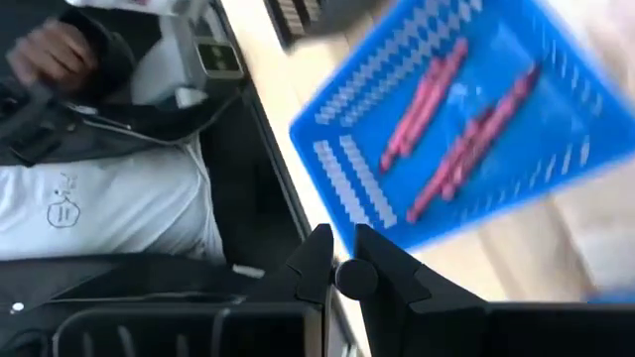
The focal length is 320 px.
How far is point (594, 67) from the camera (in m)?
0.112
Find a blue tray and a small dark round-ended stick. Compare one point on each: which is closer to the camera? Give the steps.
Blue tray: pixel (466, 118), depth ≈ 19.1 cm
Small dark round-ended stick: pixel (349, 278), depth ≈ 7.4 cm
Compare the depths: 7.4 < 19.1
Closer: small dark round-ended stick
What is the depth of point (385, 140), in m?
0.232
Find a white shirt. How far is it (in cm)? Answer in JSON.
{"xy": [109, 207], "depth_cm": 37.0}
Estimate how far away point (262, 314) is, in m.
0.035
